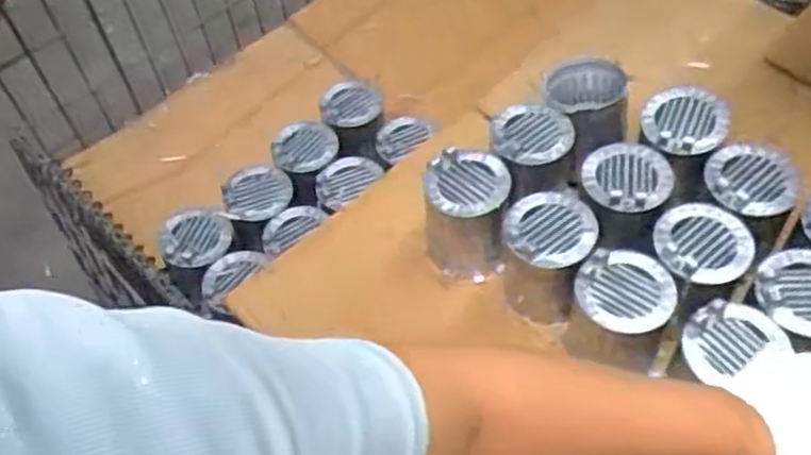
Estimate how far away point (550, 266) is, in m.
0.734
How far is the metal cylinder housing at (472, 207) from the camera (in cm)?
81.6
